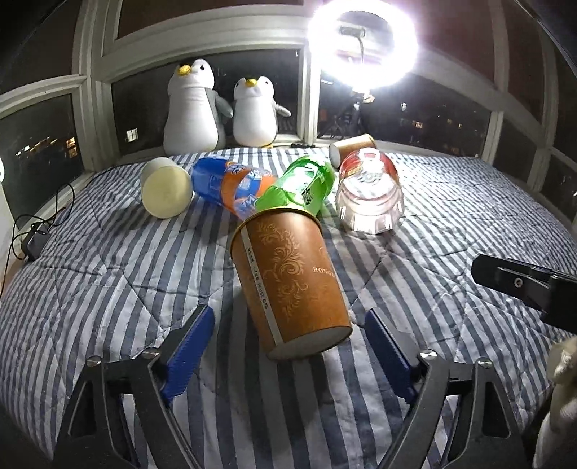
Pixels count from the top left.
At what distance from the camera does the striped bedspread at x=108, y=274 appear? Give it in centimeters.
Roughly 18.1 cm from the viewpoint.
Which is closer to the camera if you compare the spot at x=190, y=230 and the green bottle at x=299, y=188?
The green bottle at x=299, y=188, I think.
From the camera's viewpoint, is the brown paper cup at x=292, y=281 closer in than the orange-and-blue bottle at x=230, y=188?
yes
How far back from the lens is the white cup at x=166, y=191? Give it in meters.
0.250 m or so.
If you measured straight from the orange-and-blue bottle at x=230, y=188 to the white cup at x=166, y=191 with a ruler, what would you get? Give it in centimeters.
Estimated: 9.8 cm.
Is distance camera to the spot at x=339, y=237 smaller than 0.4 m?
yes
